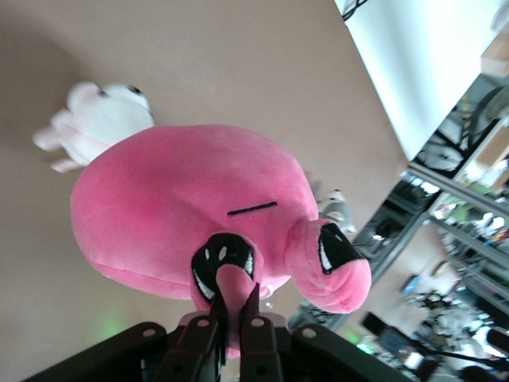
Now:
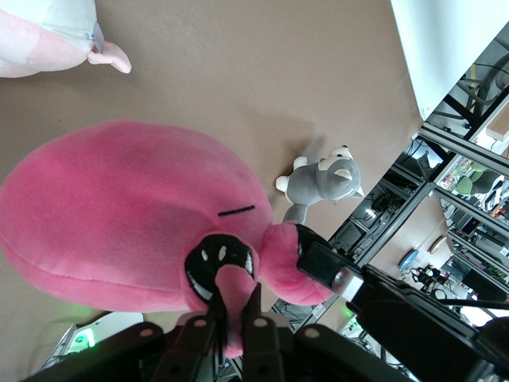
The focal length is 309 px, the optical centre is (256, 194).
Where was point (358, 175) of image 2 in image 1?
[348, 215]
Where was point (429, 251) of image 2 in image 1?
[432, 276]
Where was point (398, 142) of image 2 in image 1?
[387, 181]
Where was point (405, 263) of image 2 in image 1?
[407, 289]
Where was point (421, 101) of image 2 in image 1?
[406, 144]
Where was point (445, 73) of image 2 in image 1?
[425, 118]
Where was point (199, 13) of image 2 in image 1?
[216, 102]
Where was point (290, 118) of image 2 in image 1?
hidden
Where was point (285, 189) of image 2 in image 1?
hidden
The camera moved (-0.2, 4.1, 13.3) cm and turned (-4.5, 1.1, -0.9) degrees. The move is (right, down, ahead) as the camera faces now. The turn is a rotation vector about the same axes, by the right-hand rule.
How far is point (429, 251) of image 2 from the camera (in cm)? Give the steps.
Match in image 1: (432, 276)
Lens distortion: small
With the camera's turn undone = (432, 276) rotated by (4.5, -1.1, 0.9) degrees = (420, 252)
Disparity in x = 420 - 429 = -9 px, too small to triangulate
Depth by eye ~ 255.2 cm
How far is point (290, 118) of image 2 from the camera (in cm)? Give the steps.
Match in image 1: hidden, so can't triangulate
Depth by eye ~ 69.7 cm
